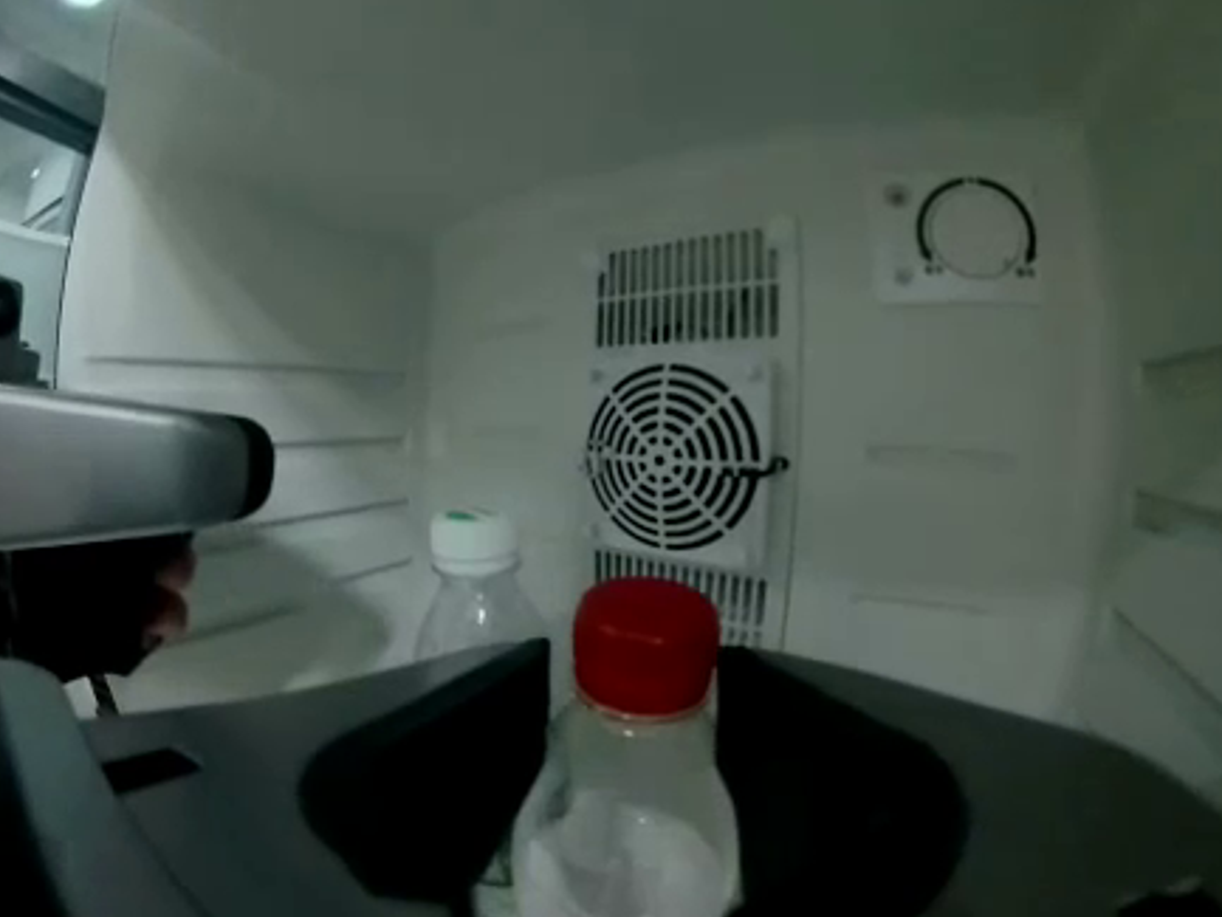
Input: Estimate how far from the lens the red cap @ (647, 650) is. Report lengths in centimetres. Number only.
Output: 7.4
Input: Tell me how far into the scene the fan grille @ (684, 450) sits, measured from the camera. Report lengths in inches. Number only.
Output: 6.8
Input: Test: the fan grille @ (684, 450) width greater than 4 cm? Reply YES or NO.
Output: YES
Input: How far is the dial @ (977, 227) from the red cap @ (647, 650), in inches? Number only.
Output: 7.0
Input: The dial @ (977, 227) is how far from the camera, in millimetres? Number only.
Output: 124
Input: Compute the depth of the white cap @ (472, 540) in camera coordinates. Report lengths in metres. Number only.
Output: 0.137
